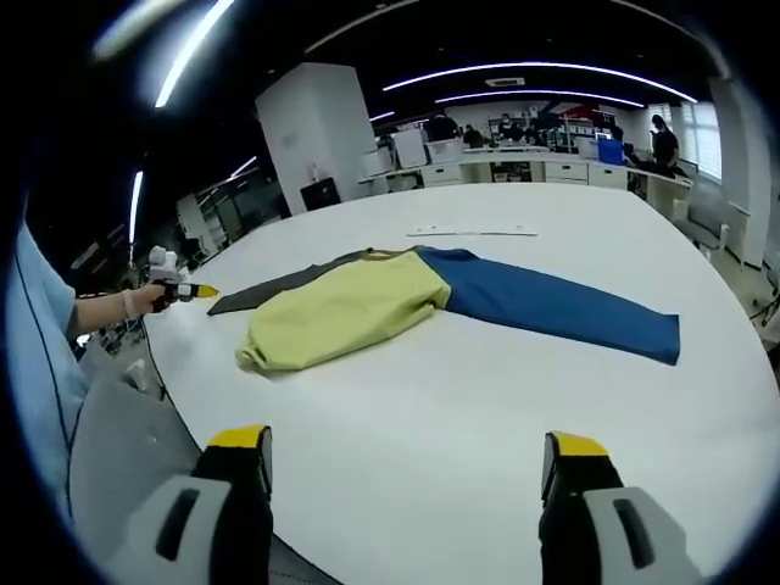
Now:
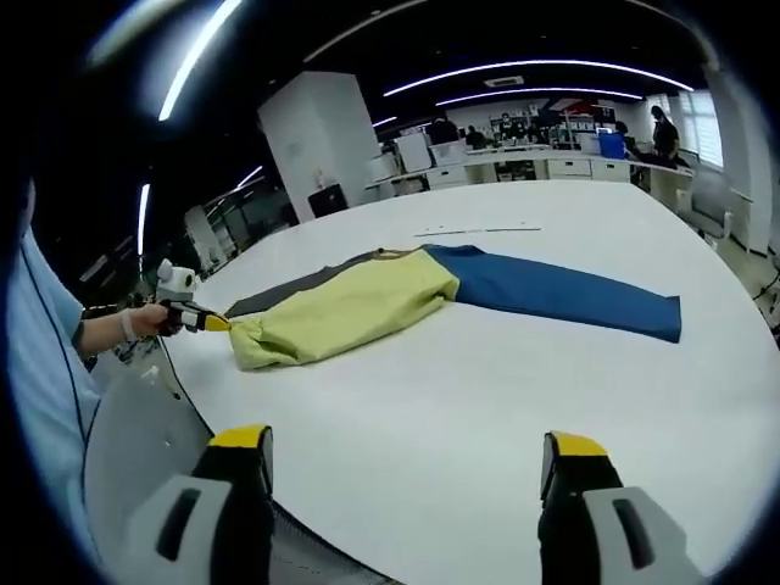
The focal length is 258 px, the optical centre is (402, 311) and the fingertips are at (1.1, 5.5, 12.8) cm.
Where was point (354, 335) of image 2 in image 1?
[339, 344]
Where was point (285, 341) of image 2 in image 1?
[269, 346]
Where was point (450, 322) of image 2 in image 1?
[440, 332]
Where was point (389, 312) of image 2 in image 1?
[376, 320]
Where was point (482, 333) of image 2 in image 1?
[472, 347]
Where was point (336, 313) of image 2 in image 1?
[321, 319]
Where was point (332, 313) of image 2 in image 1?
[316, 318]
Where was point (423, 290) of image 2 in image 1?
[412, 297]
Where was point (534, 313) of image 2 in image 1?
[527, 327]
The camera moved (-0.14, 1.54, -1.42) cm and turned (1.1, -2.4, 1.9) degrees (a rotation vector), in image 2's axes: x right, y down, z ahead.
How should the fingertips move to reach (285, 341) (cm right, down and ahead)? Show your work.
Match in image 1: (269, 346)
Lens distortion: too large to triangulate
Depth by eye ≈ 32.6 cm
Right of the camera ≈ -15.9 cm
Down from the camera ≈ 4.1 cm
Offset = (right, down, depth) - fingertips = (-15.9, 4.1, 32.6) - (1.1, 5.5, 12.8) = (-17.0, -1.4, 19.8) cm
Between the fingers? no
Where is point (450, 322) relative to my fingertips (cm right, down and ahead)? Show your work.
Match in image 1: (440, 332)
Lens distortion: small
Corrected for the turn = (440, 332) rotated by (-1.1, 2.4, -1.9) degrees = (452, 336)
Parallax in y = 336 - 322 = 14 px
Pixels from centre = 336 - 311 = 25 px
Depth = (focal length · move down - pixels from centre · move ahead) / parallax = (258 · 1.54 - 25 · (-1.42)) / 14 = (397.32 - (-35.5)) / 14 = 432.82 / 14 = 30.9 cm
Right of the camera = (x - centre x) · depth / focal length = (450 - 402) · 30.9 / 258 = 5.7 cm
Down from the camera = (y - centre y) · depth / focal length = (322 - 311) · 30.9 / 258 = 1.3 cm
Offset = (right, down, depth) - fingertips = (5.7, 1.3, 30.9) - (1.1, 5.5, 12.8) = (4.6, -4.2, 18.1) cm
Between the fingers? no
